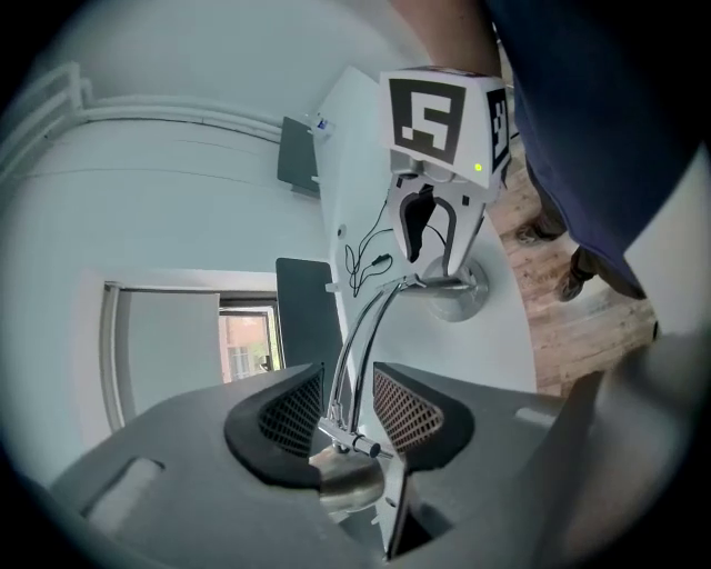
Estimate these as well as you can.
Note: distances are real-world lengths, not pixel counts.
the spot at (473, 295) → the spot at (406, 213) length - 245 mm
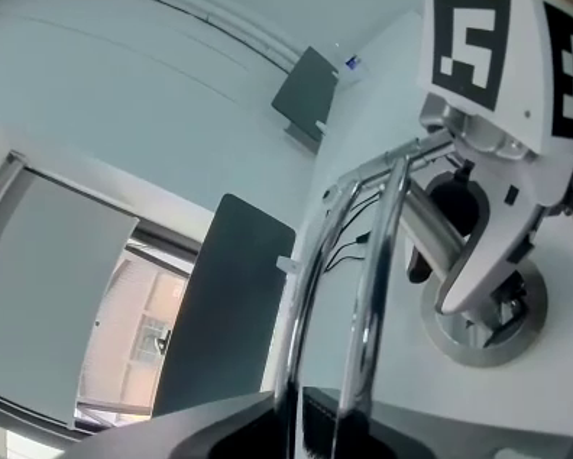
the spot at (442, 393) → the spot at (220, 210) length - 564 mm
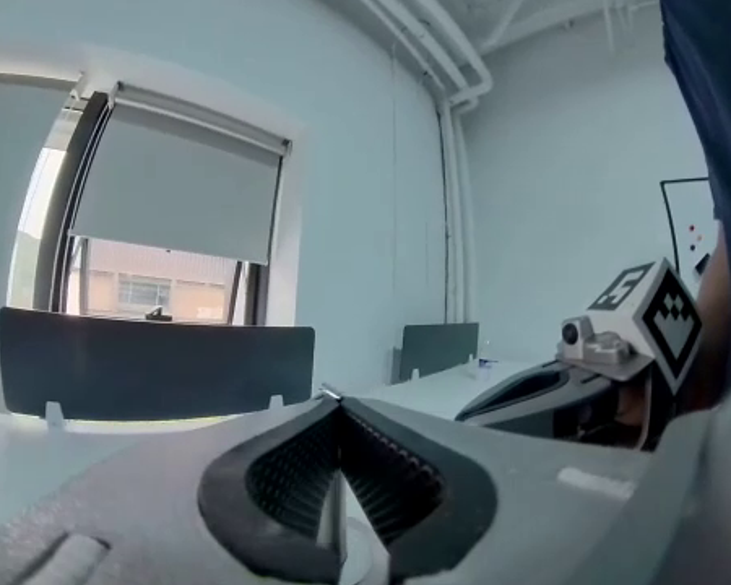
the spot at (406, 293) → the spot at (270, 299) length - 668 mm
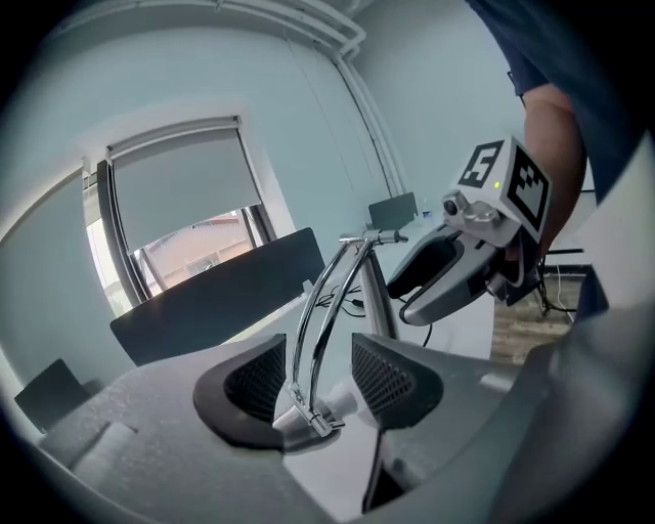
the spot at (285, 305) → the spot at (363, 188) length - 944 mm
